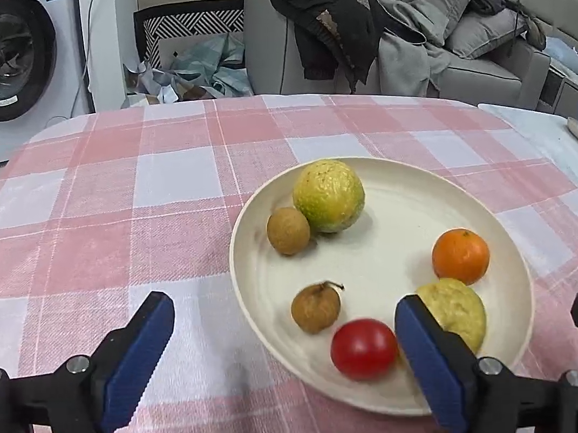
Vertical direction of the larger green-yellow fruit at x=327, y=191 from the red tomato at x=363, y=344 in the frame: up
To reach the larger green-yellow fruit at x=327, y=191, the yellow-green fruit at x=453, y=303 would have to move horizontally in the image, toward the left.
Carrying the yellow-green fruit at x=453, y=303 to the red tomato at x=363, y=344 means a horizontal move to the left in the frame.
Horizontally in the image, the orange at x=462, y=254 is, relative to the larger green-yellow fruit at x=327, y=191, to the right.
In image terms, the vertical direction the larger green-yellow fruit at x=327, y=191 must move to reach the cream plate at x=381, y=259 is down.
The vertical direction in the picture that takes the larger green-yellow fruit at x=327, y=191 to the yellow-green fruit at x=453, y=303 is down.
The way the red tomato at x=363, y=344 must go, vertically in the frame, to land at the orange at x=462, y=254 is up.
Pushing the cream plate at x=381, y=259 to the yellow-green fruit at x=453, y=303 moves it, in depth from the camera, closer
